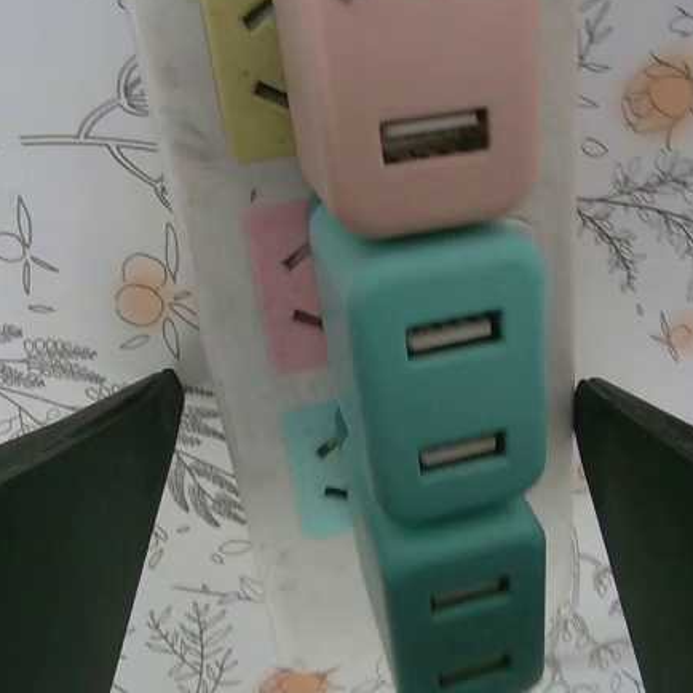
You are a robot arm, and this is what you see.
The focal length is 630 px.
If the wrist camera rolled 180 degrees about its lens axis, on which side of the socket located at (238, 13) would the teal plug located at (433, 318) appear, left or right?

left

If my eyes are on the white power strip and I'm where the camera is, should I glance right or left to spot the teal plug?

right

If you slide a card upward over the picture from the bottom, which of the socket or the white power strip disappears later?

the socket

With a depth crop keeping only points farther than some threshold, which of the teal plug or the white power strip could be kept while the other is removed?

the white power strip

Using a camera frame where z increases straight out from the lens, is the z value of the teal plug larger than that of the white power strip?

no

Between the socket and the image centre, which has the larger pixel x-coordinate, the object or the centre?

the centre

